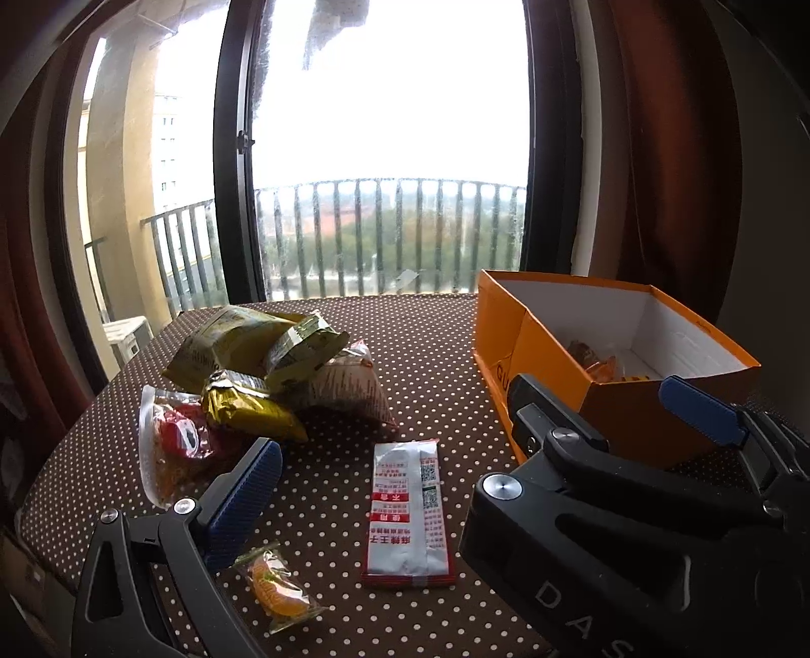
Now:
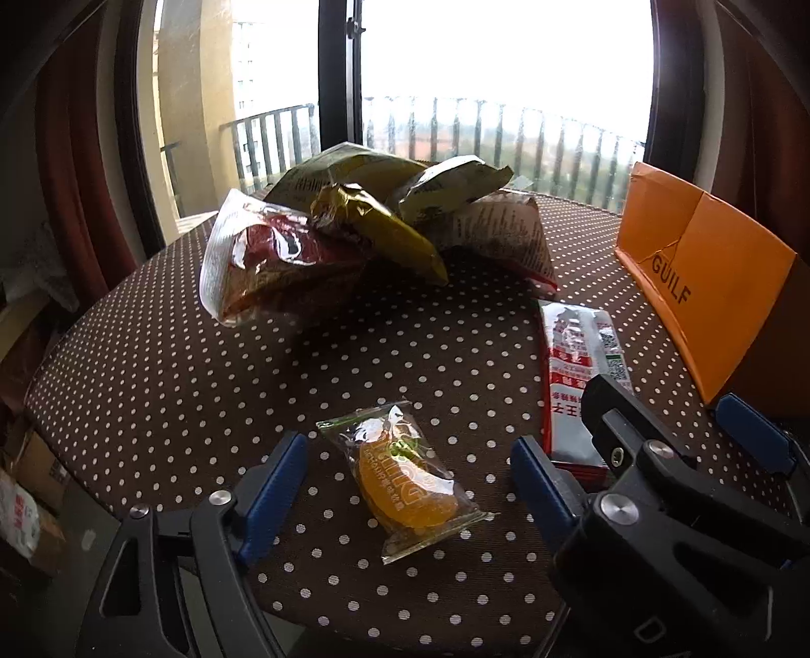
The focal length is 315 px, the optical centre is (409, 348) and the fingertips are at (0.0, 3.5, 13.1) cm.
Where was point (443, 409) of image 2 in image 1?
[302, 544]
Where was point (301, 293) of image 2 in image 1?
[205, 474]
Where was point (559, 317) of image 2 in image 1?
[387, 462]
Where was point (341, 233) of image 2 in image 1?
[222, 427]
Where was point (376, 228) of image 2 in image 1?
[243, 422]
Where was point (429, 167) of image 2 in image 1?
[292, 326]
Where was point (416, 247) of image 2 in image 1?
[277, 423]
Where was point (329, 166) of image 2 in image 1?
[213, 344]
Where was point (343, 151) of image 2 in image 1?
[224, 321]
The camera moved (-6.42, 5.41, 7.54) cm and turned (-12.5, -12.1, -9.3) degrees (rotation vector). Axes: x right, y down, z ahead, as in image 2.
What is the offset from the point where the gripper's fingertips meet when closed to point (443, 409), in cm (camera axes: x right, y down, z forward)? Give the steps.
In image 1: (302, 544)
Lens distortion: too large to triangulate
Estimated depth ~ 13.6 cm
Right of the camera = (x - centre x) * depth / focal length = (443 - 409) * 13.6 / 315 = 1.5 cm
Down from the camera = (y - centre y) * depth / focal length = (409 - 348) * 13.6 / 315 = 2.6 cm
From the fingertips = (right, down, depth) - fingertips = (1.5, 2.6, 13.6) - (0.0, 3.5, 13.1) = (1.5, -0.9, 0.5) cm
Would the fingertips close on that exact spot? maybe
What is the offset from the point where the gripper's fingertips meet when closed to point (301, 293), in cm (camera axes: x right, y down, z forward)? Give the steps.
In image 1: (205, 474)
Lens distortion: too large to triangulate
Estimated depth ~ 14.8 cm
Right of the camera ~ -5.4 cm
Down from the camera ~ -2.8 cm
From the fingertips = (right, down, depth) - fingertips = (-5.4, -2.8, 14.8) - (0.0, 3.5, 13.1) = (-5.4, -6.3, 1.7) cm
Would the fingertips close on that exact spot? no
